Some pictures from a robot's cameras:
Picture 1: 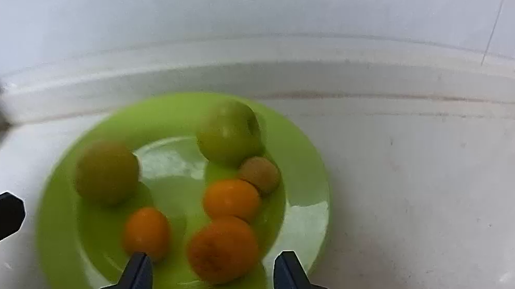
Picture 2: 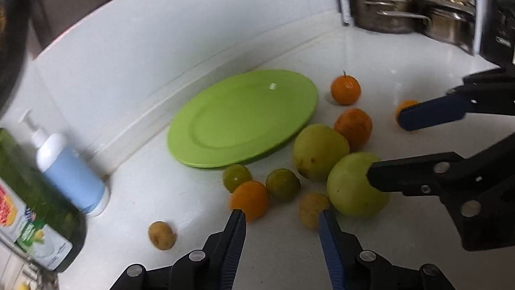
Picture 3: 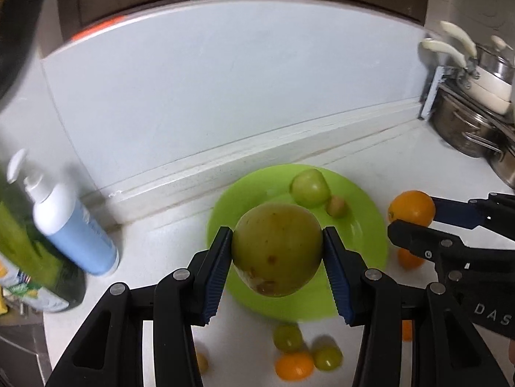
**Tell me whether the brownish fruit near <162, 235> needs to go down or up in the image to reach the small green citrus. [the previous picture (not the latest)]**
up

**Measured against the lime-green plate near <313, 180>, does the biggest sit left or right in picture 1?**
left

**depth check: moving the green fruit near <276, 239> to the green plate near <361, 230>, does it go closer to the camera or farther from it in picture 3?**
farther

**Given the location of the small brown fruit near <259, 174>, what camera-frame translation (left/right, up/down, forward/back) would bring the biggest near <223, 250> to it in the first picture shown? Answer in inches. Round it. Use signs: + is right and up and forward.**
+1, +2, +2

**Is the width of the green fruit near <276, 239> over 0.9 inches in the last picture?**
yes

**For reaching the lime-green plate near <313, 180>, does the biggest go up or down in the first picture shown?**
up

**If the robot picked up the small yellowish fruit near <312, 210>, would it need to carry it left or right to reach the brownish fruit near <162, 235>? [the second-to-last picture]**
left

